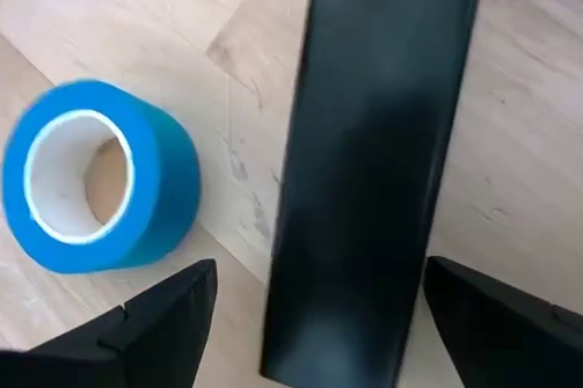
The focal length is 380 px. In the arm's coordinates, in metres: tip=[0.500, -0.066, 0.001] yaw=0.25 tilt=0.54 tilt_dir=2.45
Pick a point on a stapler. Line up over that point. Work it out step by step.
Stapler: at (367, 196)
Where the gripper would land: (319, 273)
Error right in the image ≈ 0.015 m
Error up in the image ≈ 0.020 m
Image right, in the arm's axes = (cos(yaw), sin(yaw)) = (cos(0.25), sin(0.25)) = (0.969, 0.247)
Image up, in the arm's axes = (-sin(yaw), cos(yaw)) = (-0.247, 0.969)
Move = error right * image right + error up * image up = 0.015 * (0.969, 0.247) + 0.020 * (-0.247, 0.969) = (0.010, 0.023) m
New position = tip + move = (0.500, -0.066) + (0.010, 0.023) = (0.510, -0.043) m
Length of the move = sqrt(0.010^2 + 0.023^2) = 0.025 m
Lined up before the move (within 0.02 m)? 0.025 >= 0.02, so no
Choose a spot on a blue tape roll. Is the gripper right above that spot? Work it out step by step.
Blue tape roll: at (96, 171)
Where the gripper would land: (319, 273)
Error right in the image ≈ -0.080 m
Error up in the image ≈ 0.033 m
Image right, in the arm's axes = (cos(yaw), sin(yaw)) = (cos(0.25), sin(0.25)) = (0.969, 0.247)
Image up, in the arm's axes = (-sin(yaw), cos(yaw)) = (-0.247, 0.969)
Move = error right * image right + error up * image up = -0.080 * (0.969, 0.247) + 0.033 * (-0.247, 0.969) = (-0.086, 0.012) m
New position = tip + move = (0.500, -0.066) + (-0.086, 0.012) = (0.414, -0.054) m
Length of the move = sqrt((-0.086)^2 + 0.012^2) = 0.087 m
Lined up (within 0.02 m)? 0.087 >= 0.02, so no
